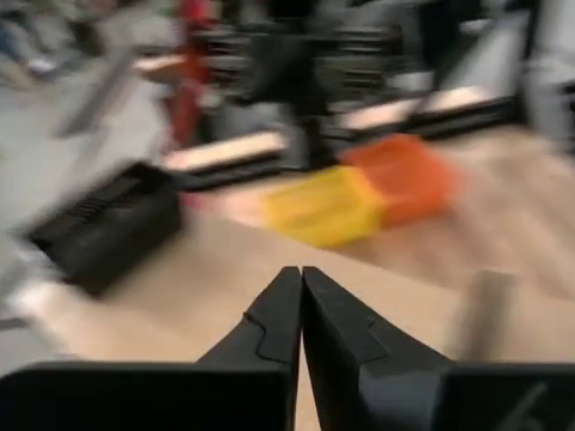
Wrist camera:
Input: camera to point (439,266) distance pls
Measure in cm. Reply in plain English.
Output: From the lens, point (439,266) is about 52 cm away.
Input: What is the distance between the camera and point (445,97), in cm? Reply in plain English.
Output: Measured from the camera, point (445,97) is 81 cm away.
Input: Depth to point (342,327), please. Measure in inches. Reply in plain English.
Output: Along the camera's viewing axis, point (342,327) is 3 in out.
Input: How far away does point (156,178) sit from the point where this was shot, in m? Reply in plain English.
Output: Point (156,178) is at a depth of 0.43 m.
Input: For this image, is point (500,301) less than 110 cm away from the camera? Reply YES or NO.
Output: YES
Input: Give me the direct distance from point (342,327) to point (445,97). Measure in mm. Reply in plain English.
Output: The distance separating point (342,327) and point (445,97) is roughly 849 mm.
